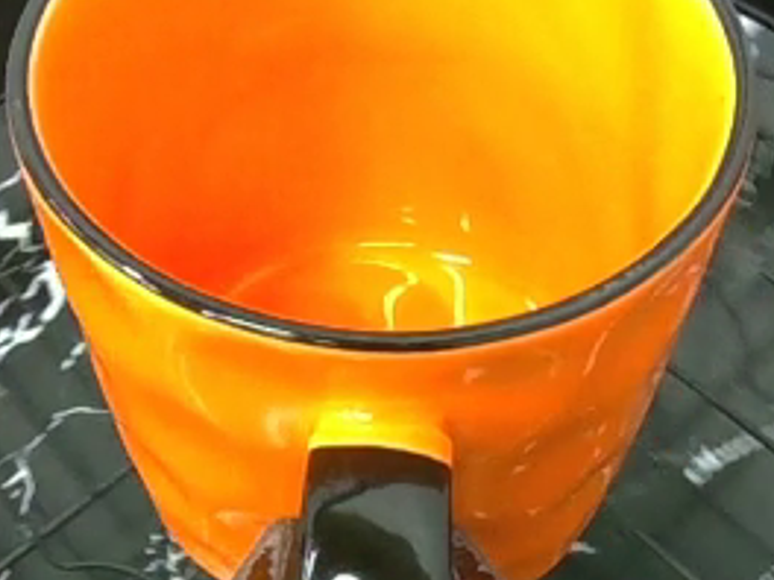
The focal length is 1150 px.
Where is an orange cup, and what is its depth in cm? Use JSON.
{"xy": [382, 133], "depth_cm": 18.5}
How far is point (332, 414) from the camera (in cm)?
12.0
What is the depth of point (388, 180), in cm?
19.2
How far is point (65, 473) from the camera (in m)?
0.320
